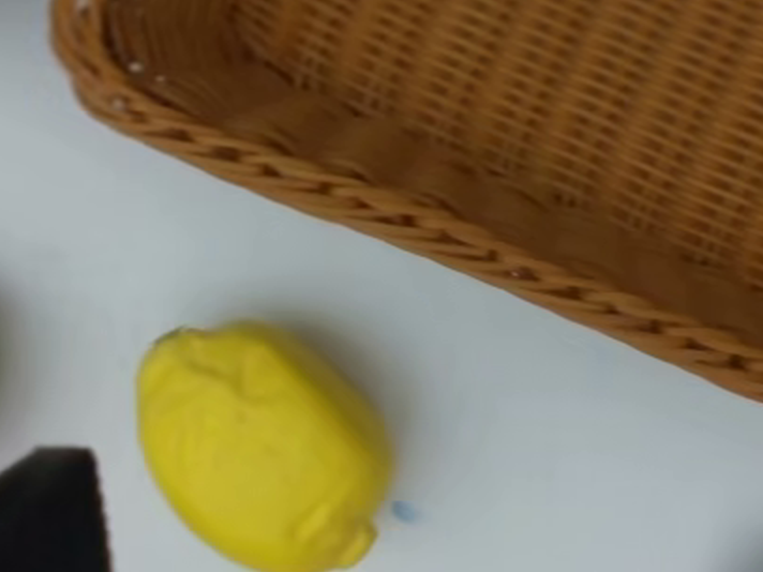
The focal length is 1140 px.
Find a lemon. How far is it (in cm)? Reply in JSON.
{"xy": [269, 454], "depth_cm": 34.0}
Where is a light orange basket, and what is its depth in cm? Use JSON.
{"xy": [705, 49], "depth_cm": 40.3}
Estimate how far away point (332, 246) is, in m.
0.390
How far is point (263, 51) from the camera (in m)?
0.382
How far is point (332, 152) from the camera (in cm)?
33.1
